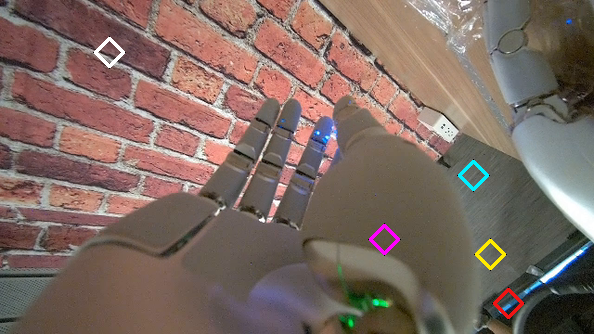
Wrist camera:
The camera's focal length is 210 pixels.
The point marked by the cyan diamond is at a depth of 159 cm.
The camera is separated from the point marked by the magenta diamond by 5 cm.
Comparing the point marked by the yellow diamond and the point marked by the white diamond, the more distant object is the point marked by the yellow diamond.
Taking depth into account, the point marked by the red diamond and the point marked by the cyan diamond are 80 cm apart.
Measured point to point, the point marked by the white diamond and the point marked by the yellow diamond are 206 cm apart.
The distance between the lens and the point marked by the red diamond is 129 cm.
